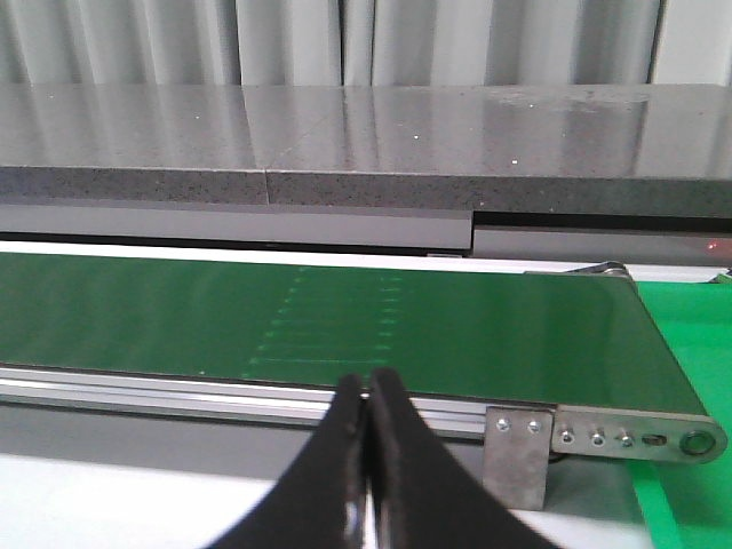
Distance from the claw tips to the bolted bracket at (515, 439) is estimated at 0.21 m.
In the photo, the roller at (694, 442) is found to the right of the gripper.
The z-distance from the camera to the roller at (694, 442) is 0.28 m.
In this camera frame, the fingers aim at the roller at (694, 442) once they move down.
